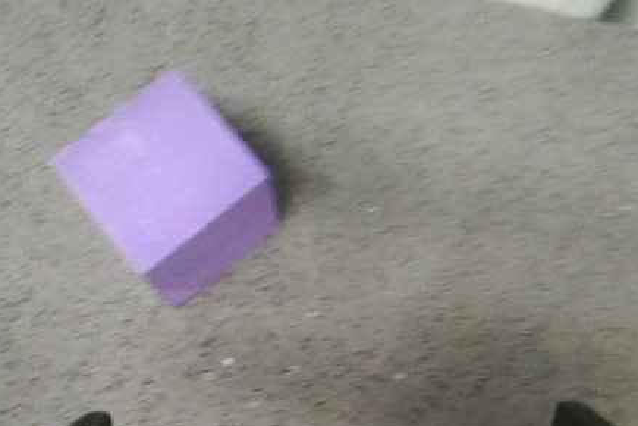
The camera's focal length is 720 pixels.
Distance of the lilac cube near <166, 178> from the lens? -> About 27.0cm
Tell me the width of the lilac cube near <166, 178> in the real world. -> About 6.1cm
